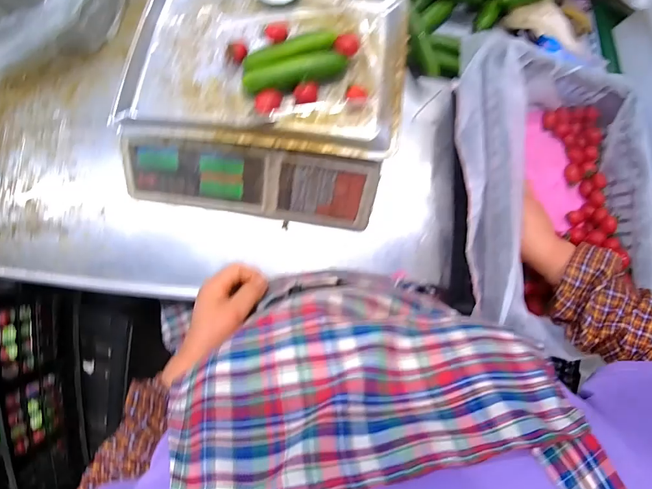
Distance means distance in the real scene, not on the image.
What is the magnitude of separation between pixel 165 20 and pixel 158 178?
0.689 ft

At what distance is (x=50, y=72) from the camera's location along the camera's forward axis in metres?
0.49

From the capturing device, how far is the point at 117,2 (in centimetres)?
49.0

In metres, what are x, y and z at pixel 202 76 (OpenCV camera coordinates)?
(-0.146, -0.200, 0.424)

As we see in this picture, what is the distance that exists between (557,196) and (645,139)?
166 mm

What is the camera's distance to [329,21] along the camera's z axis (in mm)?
434

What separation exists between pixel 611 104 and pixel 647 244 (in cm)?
21.8

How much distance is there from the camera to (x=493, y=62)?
0.40m

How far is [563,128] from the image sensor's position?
19.80 inches

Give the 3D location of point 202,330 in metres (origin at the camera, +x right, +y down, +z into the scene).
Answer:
(-0.127, 0.087, 0.388)

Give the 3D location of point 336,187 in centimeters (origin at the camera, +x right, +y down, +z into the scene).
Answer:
(1.2, -6.8, 47.1)

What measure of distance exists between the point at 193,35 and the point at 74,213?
0.999ft

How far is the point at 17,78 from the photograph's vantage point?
0.48 meters

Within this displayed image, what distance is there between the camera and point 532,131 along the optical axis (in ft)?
1.69

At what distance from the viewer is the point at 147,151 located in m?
0.44

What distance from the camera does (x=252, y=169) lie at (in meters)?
0.46

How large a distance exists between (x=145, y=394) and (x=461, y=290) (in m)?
0.42

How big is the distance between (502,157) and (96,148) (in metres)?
0.54
